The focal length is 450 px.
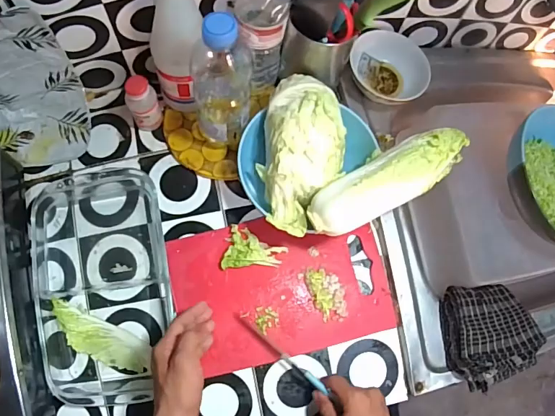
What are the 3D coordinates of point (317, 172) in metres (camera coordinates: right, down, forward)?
(0.045, -0.040, 0.493)

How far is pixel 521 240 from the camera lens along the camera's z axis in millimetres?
577

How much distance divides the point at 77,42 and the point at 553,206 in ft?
2.18

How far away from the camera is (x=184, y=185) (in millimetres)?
587

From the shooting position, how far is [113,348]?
515 mm

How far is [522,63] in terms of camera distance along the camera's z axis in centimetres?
69.2

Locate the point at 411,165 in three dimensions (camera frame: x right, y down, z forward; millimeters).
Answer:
(146, -49, 468)

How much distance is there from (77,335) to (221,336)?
0.605 ft

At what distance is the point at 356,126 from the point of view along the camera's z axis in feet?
1.82

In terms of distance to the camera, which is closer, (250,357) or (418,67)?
(250,357)

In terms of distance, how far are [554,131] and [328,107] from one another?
0.37 metres

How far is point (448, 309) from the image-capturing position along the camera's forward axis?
55.8 cm

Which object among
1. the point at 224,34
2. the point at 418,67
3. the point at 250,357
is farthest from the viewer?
the point at 418,67

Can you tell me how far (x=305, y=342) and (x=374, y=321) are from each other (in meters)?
0.10

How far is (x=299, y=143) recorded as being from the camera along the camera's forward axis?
1.600 feet

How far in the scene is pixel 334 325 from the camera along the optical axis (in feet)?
1.80

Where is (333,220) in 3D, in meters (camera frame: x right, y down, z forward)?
(0.061, 0.014, 0.484)

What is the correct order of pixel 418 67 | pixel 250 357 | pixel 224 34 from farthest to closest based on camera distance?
pixel 418 67
pixel 250 357
pixel 224 34

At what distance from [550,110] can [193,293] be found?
56.7 cm

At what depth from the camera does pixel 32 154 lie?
571 mm

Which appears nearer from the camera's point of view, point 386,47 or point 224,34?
point 224,34

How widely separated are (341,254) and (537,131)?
360mm
